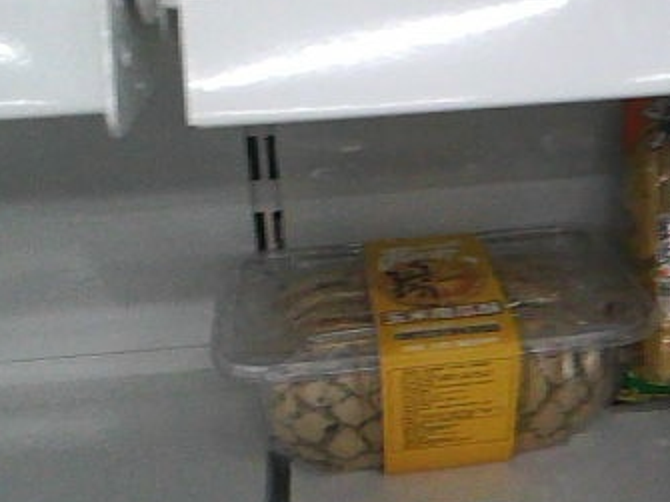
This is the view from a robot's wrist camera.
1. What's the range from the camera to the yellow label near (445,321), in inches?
The camera is 20.6 in from the yellow label near (445,321).
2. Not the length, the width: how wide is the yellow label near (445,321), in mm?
I'd say 71 mm.
